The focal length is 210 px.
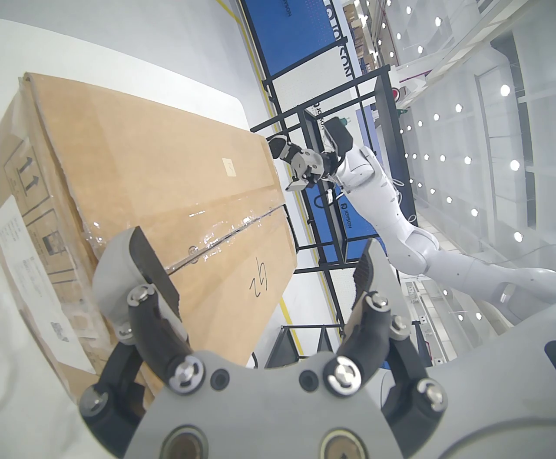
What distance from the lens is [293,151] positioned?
0.474 meters

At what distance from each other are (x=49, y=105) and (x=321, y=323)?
10.113ft

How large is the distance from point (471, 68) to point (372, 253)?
536.6 centimetres

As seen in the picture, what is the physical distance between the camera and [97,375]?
5.24 inches

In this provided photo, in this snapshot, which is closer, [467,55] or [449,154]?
[467,55]

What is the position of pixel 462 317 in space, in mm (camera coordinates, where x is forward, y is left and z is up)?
(3816, -3862, -1659)

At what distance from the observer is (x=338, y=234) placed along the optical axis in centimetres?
104.6

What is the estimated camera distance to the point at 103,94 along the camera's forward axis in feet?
0.387

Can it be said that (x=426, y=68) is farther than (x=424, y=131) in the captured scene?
No

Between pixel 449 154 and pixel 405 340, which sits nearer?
pixel 405 340

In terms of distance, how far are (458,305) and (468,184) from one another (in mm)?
2381

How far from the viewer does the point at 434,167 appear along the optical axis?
14.066 feet

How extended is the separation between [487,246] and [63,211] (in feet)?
18.466

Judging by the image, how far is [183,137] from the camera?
17.6 cm

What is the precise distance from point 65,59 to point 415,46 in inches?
210.60

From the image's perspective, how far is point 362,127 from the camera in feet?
8.412

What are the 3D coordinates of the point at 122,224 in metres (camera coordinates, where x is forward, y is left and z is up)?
(0.116, 0.082, 0.005)

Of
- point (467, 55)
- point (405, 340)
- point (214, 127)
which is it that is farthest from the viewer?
point (467, 55)

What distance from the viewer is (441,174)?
13.766ft

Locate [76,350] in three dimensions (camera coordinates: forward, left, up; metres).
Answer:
(0.136, 0.133, -0.083)

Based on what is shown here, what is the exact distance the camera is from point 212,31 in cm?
181.6

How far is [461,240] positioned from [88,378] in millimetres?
5757

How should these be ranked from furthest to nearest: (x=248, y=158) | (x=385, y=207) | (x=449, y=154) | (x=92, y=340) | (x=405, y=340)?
(x=449, y=154) → (x=385, y=207) → (x=248, y=158) → (x=92, y=340) → (x=405, y=340)
